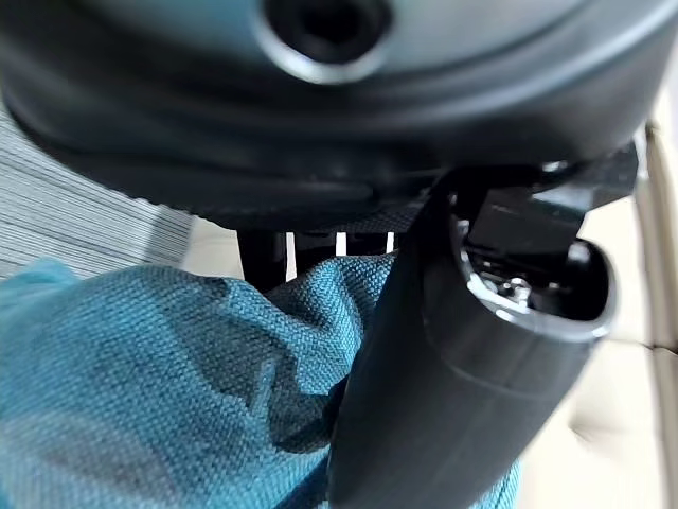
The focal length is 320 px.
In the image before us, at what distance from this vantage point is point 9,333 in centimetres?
7.4

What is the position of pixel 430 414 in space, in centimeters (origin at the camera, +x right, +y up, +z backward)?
(1.9, -3.7, -8.2)

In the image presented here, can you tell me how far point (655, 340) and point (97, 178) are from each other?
3.574 ft

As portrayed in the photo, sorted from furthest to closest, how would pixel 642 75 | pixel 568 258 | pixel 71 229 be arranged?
pixel 71 229 > pixel 568 258 > pixel 642 75

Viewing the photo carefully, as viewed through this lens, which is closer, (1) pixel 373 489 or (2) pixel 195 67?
(2) pixel 195 67

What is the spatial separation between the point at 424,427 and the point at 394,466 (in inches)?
0.58

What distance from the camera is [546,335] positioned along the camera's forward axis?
5.5 cm

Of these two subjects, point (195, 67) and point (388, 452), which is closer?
point (195, 67)

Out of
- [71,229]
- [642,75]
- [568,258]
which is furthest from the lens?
[71,229]

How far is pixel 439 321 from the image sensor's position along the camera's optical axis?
63 mm

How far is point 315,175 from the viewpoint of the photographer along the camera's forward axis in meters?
0.064

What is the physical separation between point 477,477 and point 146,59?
11.4cm

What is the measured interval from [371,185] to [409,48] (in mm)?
23

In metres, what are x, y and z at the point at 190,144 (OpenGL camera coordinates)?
(-0.031, 0.023, -0.061)

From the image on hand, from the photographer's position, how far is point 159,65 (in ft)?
0.170

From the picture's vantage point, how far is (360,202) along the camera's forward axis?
69 mm

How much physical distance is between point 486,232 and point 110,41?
7.2 cm

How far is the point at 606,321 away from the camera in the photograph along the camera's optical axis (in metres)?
0.060

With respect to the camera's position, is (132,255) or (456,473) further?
(132,255)

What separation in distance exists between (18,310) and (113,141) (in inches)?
2.18

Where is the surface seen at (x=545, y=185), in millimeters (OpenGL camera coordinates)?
(35, 15, -58)

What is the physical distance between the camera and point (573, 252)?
0.068 metres

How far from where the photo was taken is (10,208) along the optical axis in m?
0.590
